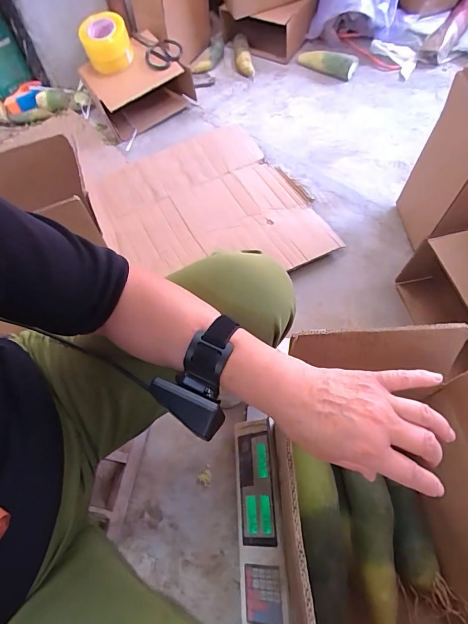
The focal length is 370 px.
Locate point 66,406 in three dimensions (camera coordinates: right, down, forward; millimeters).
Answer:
(-191, 107, 414)

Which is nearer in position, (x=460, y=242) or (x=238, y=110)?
(x=460, y=242)

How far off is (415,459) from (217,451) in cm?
50.8

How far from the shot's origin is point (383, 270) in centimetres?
94.9

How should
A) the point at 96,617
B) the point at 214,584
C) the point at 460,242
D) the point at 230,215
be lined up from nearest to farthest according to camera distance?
the point at 96,617 < the point at 214,584 < the point at 460,242 < the point at 230,215

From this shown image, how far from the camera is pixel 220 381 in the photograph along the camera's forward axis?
1.048 feet

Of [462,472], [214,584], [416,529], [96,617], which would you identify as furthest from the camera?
[214,584]

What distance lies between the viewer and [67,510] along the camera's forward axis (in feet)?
1.202

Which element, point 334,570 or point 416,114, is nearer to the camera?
point 334,570

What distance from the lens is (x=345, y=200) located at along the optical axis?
1070 mm

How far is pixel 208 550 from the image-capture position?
0.651 metres

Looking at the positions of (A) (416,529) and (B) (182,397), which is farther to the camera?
(A) (416,529)

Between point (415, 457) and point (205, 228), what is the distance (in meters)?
0.842

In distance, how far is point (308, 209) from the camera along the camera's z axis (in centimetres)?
104.6

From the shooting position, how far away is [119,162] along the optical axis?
1.193 meters

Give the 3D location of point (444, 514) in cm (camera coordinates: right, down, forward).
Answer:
(26.4, 25.5, 46.7)

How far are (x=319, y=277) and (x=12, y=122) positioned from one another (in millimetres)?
1262

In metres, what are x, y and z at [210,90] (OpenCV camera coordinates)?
(-0.090, -0.820, 1.393)

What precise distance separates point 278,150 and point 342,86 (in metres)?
0.420

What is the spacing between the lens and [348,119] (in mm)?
1276

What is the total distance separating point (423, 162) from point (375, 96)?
1.893 ft

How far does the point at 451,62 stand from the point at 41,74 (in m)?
1.495

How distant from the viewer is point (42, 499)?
348 millimetres
